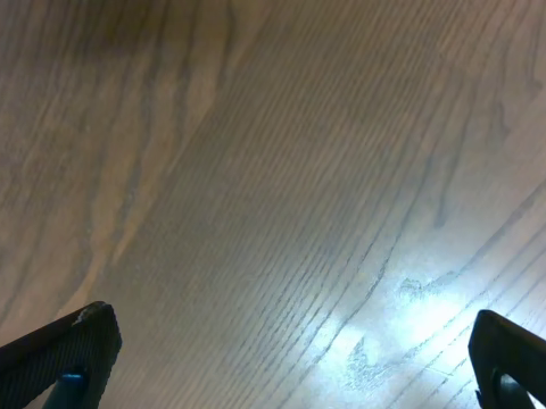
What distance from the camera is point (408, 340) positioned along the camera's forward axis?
0.267 m

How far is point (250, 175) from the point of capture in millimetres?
249

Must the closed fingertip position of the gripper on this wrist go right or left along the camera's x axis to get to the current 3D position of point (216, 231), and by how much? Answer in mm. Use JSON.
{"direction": "left", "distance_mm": 42}

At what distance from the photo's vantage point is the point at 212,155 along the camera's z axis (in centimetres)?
24.8

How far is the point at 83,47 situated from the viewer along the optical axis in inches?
9.38

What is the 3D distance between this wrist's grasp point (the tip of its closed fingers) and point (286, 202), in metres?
0.161

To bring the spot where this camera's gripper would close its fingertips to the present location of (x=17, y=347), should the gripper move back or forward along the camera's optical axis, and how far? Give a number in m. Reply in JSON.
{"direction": "back", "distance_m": 0.026}

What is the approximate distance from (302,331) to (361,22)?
0.215 m

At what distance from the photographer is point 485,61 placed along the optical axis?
0.235 m

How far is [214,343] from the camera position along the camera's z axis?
0.884ft

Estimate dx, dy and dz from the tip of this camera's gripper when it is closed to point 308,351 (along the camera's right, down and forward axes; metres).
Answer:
(0.023, 0.074, 0.175)

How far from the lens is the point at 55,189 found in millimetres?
253

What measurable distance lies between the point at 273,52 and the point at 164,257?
0.511 ft

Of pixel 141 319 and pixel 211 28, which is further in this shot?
pixel 141 319

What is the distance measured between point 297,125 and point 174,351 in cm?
18.4

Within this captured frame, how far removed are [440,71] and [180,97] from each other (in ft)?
0.562

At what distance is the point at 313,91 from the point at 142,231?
149mm

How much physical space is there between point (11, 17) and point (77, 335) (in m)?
0.245

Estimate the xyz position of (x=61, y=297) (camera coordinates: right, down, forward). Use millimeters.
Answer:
(-148, 65, 265)

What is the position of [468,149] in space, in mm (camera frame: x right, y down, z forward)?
(133, -38, 244)

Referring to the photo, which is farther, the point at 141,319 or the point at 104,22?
the point at 141,319

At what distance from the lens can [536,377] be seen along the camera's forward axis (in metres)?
0.068

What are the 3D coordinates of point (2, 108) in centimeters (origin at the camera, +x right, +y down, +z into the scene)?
(-17.5, -6.3, 24.5)

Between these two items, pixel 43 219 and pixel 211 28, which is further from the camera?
pixel 43 219

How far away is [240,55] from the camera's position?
23.7 centimetres
